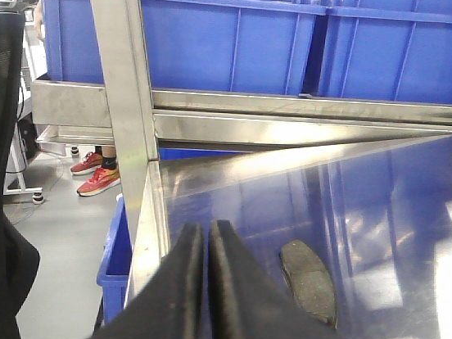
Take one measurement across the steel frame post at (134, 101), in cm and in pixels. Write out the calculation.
Real size ≈ 6.4 cm
Edges: (108, 106), (151, 98)
Size in the image = √((151 - 108)² + (106 - 98)²) = 44 px
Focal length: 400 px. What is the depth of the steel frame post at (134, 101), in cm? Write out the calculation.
Distance from the camera = focal length · real size / size in the image = 400 · 6.4 / 44 = 58.2 cm
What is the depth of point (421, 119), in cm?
70.7
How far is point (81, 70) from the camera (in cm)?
68.2
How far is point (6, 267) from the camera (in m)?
0.81
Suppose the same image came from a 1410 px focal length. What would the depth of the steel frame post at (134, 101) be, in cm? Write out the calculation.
Distance from the camera = focal length · real size / size in the image = 1410 · 6.4 / 44 = 205.1 cm
